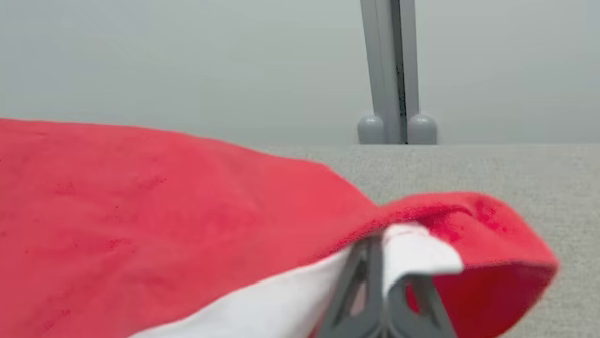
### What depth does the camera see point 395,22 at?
0.619 m

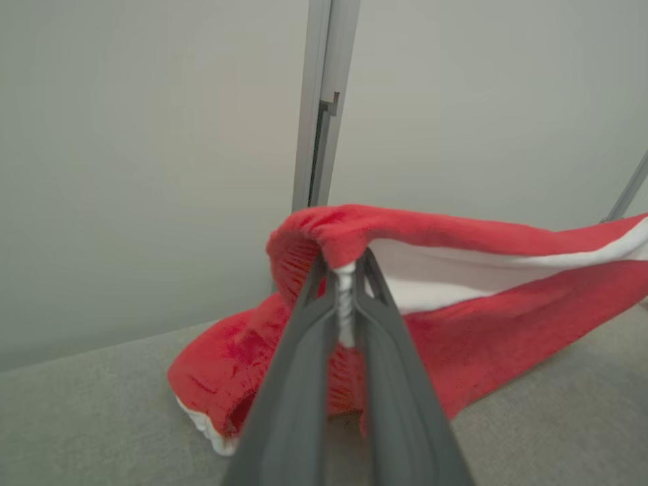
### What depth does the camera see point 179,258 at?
0.510 m

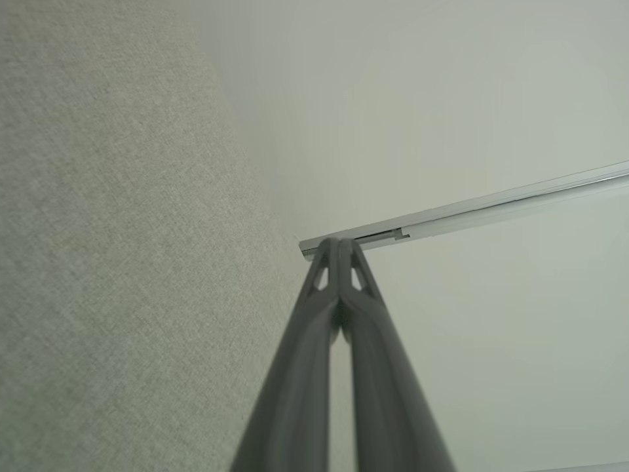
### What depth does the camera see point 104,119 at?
0.197 m

